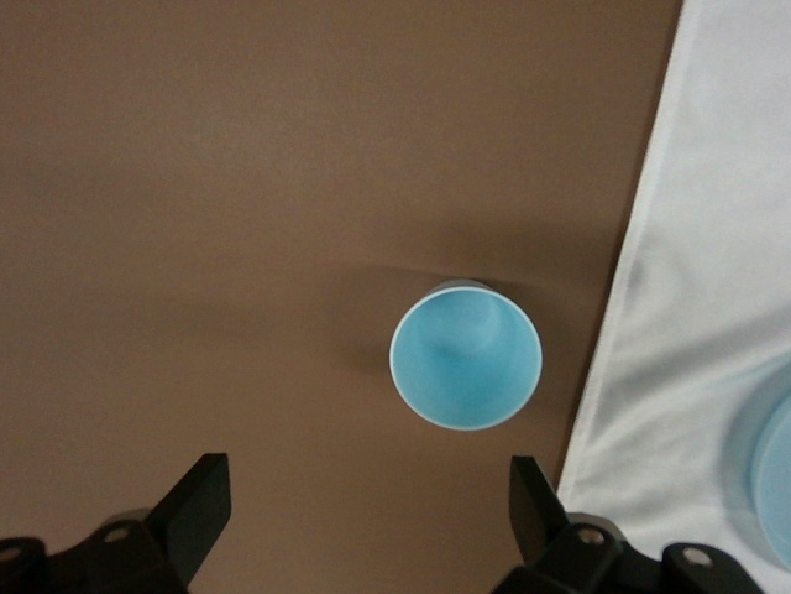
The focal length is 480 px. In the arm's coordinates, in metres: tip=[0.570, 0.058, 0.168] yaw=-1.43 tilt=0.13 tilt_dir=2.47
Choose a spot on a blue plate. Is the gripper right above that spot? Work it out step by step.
Blue plate: pixel (770, 479)
Spot straight below the gripper: (397, 385)
Error right in the image ≈ 0.247 m
Error up in the image ≈ -0.094 m
Image right, in the arm's axes = (cos(yaw), sin(yaw)) = (cos(-1.43), sin(-1.43)) = (0.140, -0.990)
Image up, in the arm's axes = (-sin(yaw), cos(yaw)) = (0.990, 0.140)
Move = error right * image right + error up * image up = 0.247 * (0.140, -0.990) + (-0.094) * (0.990, 0.140) = (-0.058, -0.258) m
Target = tip + move = (0.570, 0.058) + (-0.058, -0.258) = (0.512, -0.200) m
Distance to move = sqrt((-0.058)^2 + (-0.258)^2) = 0.264 m
Lined up (within 0.02 m)? 0.264 >= 0.02, so no
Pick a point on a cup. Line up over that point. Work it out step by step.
Cup: pixel (465, 347)
Spot straight below the gripper: (397, 385)
Error right in the image ≈ 0.039 m
Error up in the image ≈ -0.001 m
Image right, in the arm's axes = (cos(yaw), sin(yaw)) = (cos(-1.43), sin(-1.43)) = (0.140, -0.990)
Image up, in the arm's axes = (-sin(yaw), cos(yaw)) = (0.990, 0.140)
Move = error right * image right + error up * image up = 0.039 * (0.140, -0.990) + (-0.001) * (0.990, 0.140) = (0.004, -0.039) m
Target = tip + move = (0.570, 0.058) + (0.004, -0.039) = (0.574, 0.019) m
Distance to move = sqrt(0.004^2 + (-0.039)^2) = 0.039 m
Lined up already (within 0.02 m)? 0.039 >= 0.02, so no
